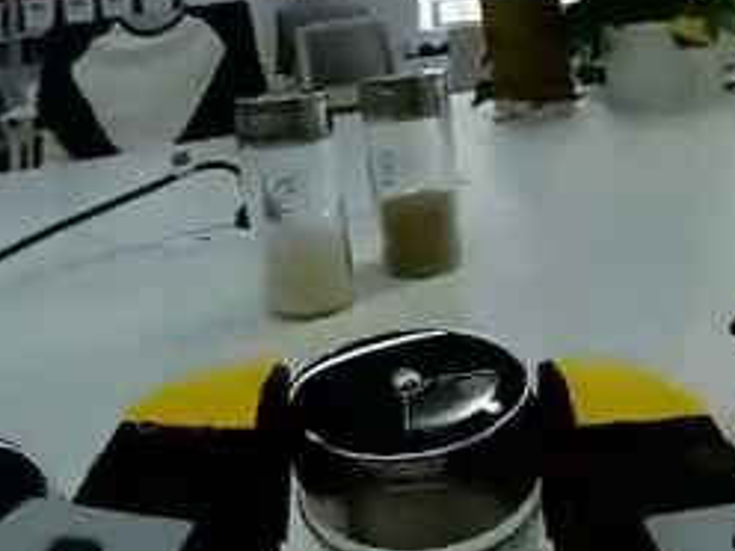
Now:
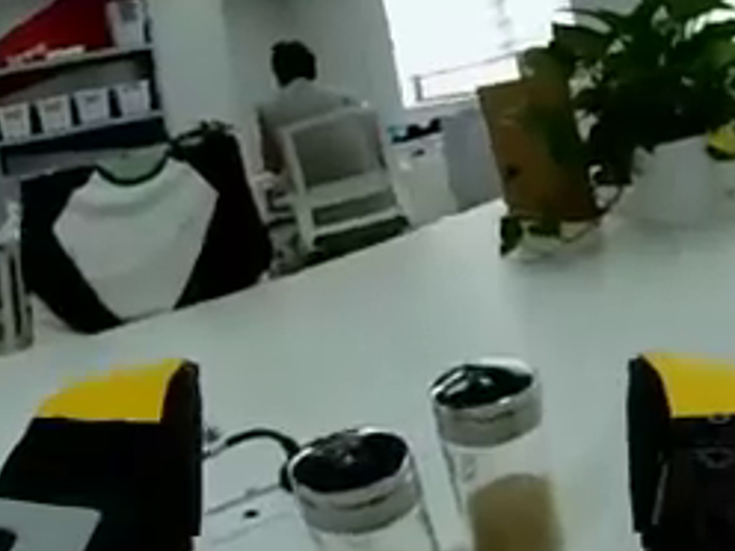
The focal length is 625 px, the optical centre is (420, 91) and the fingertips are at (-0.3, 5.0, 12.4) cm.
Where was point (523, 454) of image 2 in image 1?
[432, 155]
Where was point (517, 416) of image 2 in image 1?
[422, 89]
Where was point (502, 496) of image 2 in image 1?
[412, 204]
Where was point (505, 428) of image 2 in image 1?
[408, 96]
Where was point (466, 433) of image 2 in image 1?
[374, 100]
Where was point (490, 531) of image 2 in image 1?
[397, 228]
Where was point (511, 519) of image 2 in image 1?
[417, 218]
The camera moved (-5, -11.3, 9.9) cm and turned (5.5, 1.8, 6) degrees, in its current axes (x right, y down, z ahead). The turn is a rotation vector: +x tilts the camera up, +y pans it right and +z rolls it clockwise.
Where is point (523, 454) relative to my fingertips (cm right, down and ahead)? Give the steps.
Same point in image 1: (432, 155)
Lens distortion: too large to triangulate
Depth ≈ 26.1 cm
Right of the camera ≈ 5.0 cm
Down from the camera ≈ 17.5 cm
Offset = (right, down, depth) - fingertips = (5.0, 17.5, 26.1) - (-0.3, 5.0, 12.4) = (5.3, 12.5, 13.7) cm
Between the fingers? no
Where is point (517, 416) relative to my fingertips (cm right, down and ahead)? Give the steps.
Same point in image 1: (422, 89)
Lens distortion: too large to triangulate
Depth ≈ 26.0 cm
Right of the camera ≈ 4.5 cm
Down from the camera ≈ 15.1 cm
Offset = (right, down, depth) - fingertips = (4.5, 15.1, 26.0) - (-0.3, 5.0, 12.4) = (4.8, 10.1, 13.6) cm
Between the fingers? no
